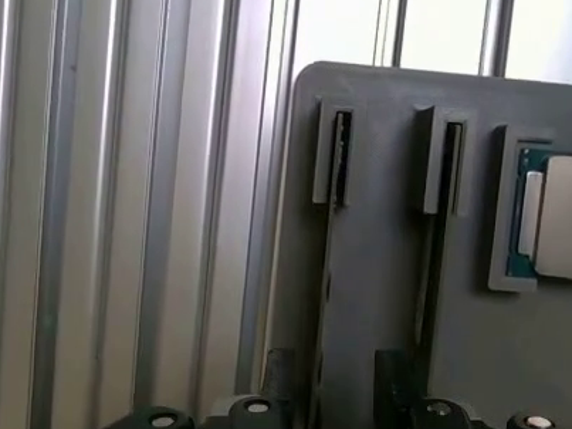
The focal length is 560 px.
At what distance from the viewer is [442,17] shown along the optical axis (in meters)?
0.20

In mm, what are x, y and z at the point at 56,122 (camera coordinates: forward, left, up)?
(211, 87, 35)

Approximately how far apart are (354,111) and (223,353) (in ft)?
0.34

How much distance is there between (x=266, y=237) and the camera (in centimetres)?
21.3

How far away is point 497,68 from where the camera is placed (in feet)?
0.69

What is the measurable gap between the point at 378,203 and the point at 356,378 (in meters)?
0.07

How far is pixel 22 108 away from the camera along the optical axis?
0.687ft

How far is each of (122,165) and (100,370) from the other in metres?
0.08

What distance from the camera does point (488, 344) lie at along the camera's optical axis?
206mm

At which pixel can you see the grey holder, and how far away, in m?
(389, 101), 0.201 m

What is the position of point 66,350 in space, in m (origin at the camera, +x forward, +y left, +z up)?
(0.215, 0.085, -0.052)

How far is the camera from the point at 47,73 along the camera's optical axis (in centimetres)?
20.9

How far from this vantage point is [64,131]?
0.693 ft

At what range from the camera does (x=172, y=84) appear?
210 mm

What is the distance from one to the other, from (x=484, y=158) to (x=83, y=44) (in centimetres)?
15.4
